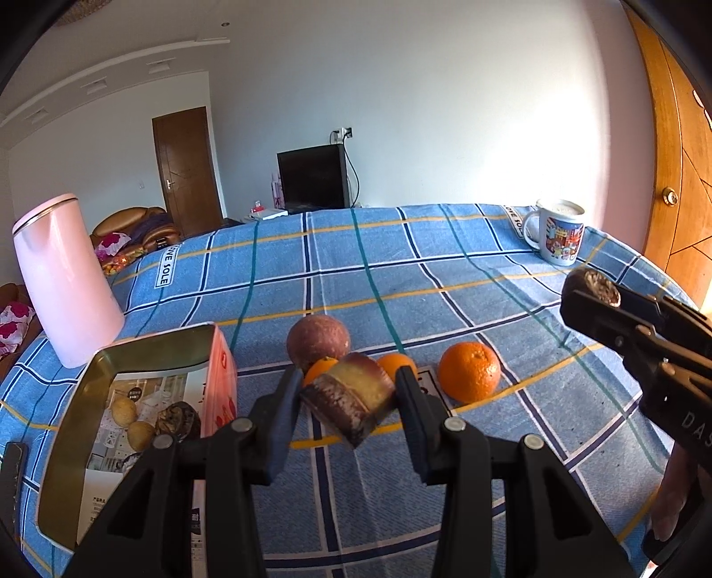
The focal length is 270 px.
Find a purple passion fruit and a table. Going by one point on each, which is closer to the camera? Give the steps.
Purple passion fruit: at (318, 340), depth ≈ 18.8 cm
Table: at (401, 276), depth ≈ 34.3 cm
Depths: 18.8 < 34.3
Closer to the camera: purple passion fruit
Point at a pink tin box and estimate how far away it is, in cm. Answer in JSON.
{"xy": [134, 427], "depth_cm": 13.6}
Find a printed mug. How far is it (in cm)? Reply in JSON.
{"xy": [559, 231], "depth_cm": 32.3}
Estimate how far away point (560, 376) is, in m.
0.172
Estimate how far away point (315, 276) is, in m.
0.351
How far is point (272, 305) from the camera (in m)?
0.308
